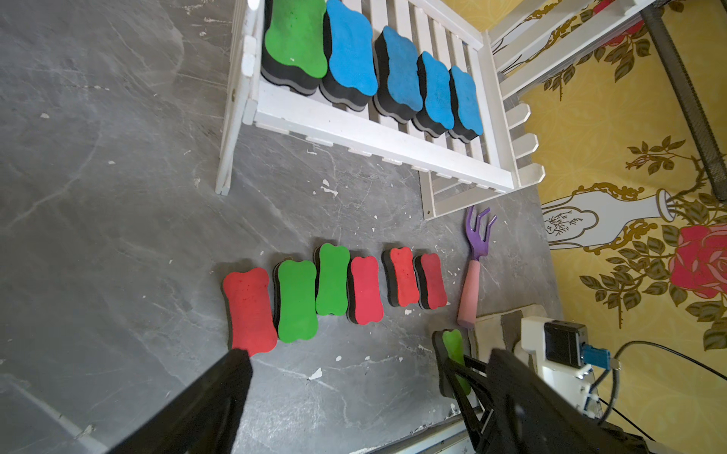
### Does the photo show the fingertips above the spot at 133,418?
Yes.

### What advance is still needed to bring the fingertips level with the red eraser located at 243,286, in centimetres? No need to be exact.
12 centimetres.

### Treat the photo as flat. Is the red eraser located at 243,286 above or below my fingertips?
Above.

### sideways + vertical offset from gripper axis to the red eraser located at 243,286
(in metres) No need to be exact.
Left: 0.11 metres / down: 0.06 metres.

